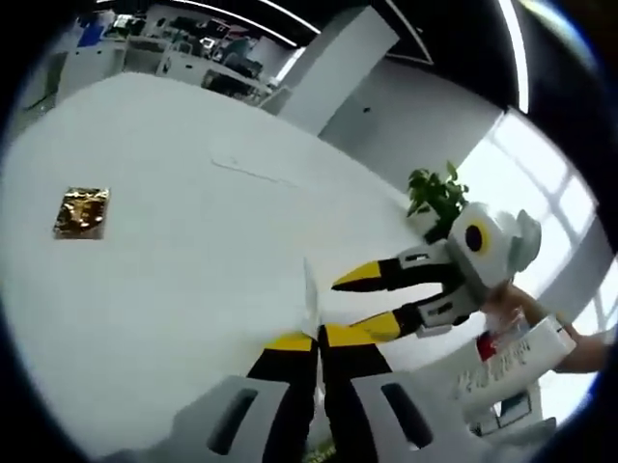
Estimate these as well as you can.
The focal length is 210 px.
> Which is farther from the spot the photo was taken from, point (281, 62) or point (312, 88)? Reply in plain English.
Of the two, point (281, 62) and point (312, 88), the farther is point (281, 62).
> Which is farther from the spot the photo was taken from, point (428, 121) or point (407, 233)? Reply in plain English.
Of the two, point (428, 121) and point (407, 233), the farther is point (428, 121).
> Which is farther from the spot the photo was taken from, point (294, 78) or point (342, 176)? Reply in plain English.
Of the two, point (294, 78) and point (342, 176), the farther is point (294, 78).
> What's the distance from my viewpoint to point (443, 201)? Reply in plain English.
Point (443, 201) sits 2.4 ft from the camera.
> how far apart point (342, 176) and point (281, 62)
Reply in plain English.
A straight line from point (342, 176) to point (281, 62) would be 18.8 ft long.
